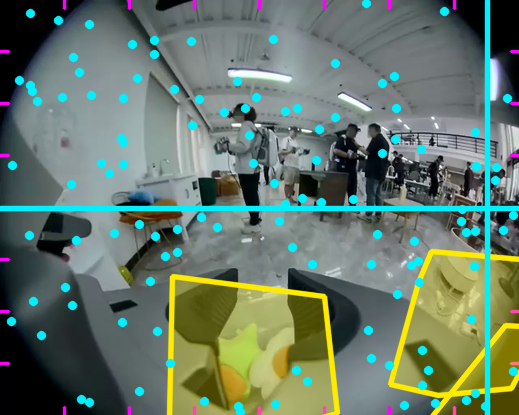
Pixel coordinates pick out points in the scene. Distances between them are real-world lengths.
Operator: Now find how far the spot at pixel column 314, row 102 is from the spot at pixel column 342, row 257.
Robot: 4.58 metres
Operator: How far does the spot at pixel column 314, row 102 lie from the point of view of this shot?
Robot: 3.12 metres
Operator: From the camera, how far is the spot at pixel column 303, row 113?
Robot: 4.03 metres
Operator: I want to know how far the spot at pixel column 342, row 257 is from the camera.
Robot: 1.09 metres
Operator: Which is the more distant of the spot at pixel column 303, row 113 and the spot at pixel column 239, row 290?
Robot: The spot at pixel column 303, row 113
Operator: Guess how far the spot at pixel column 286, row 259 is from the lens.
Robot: 1.15 metres
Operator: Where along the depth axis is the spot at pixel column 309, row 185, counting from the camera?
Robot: 2.50 metres
